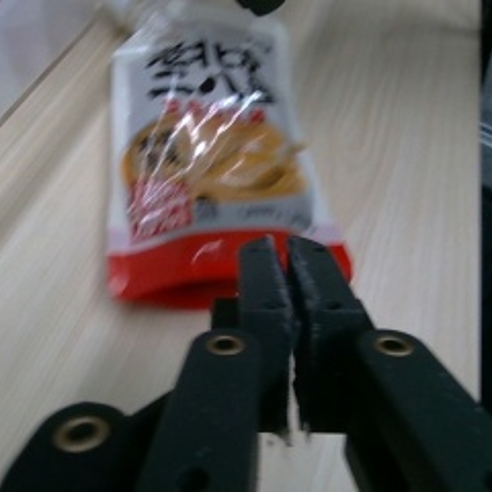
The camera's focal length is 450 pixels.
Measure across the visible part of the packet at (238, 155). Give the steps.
Real size ≈ 8.9 cm
Edge pixels: (113, 155), (310, 155)
Size in the image = 310 - 113 = 197 px
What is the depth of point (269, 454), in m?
0.145
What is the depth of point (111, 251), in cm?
16.0
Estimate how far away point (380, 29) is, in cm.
28.4
